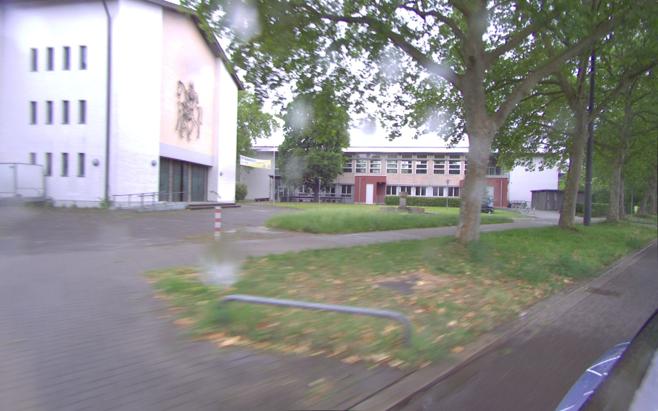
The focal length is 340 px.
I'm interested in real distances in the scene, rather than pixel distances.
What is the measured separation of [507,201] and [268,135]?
36.5 m

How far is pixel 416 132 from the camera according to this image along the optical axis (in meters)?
20.3

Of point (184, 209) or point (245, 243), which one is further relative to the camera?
point (184, 209)

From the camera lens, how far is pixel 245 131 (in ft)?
171

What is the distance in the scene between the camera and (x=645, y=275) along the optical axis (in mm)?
7257

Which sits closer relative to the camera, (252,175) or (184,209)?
(184,209)

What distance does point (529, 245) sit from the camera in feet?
32.0

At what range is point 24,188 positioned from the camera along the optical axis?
1871 centimetres

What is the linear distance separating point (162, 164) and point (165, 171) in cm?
65

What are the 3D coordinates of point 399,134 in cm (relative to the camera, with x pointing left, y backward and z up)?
(-345, -1579, 299)

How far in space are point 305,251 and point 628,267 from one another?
776 centimetres

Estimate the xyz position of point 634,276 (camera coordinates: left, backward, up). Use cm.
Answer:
(-656, -720, -152)

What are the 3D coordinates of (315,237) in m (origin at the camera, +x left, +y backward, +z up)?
(0.28, -10.80, -1.08)

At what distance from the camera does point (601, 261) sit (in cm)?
839

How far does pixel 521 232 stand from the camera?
13.5 meters

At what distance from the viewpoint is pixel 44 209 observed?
17872 millimetres

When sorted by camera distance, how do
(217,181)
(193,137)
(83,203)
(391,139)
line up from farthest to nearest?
(217,181) > (193,137) > (83,203) > (391,139)

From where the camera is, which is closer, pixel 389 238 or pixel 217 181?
pixel 389 238

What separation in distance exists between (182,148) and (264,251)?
2145 centimetres

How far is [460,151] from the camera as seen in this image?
5214 cm

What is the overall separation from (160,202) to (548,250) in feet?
71.3

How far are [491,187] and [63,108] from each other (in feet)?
145

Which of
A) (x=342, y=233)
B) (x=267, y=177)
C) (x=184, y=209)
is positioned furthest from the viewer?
(x=267, y=177)
